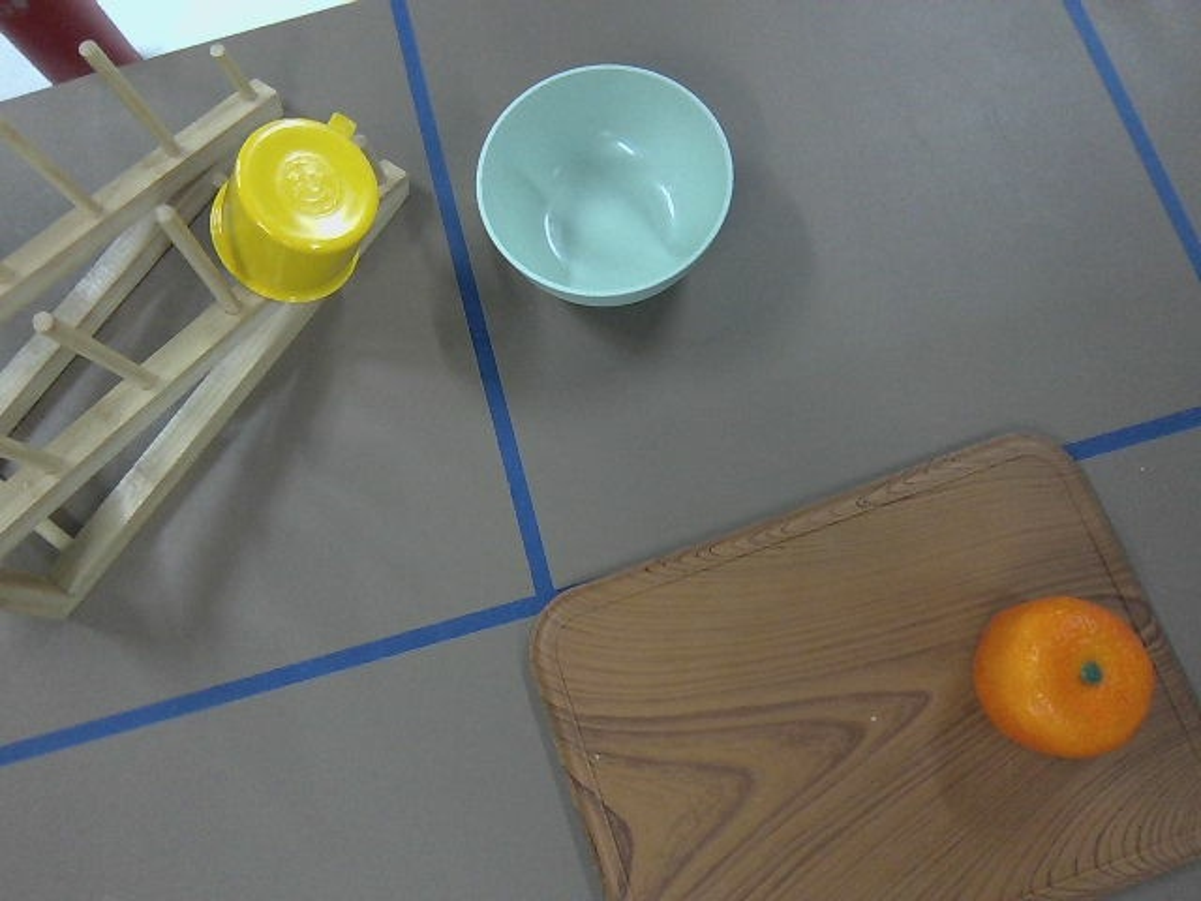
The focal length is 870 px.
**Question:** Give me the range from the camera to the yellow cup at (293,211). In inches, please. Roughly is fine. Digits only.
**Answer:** 16

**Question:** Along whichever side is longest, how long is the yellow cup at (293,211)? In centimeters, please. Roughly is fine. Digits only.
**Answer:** 10

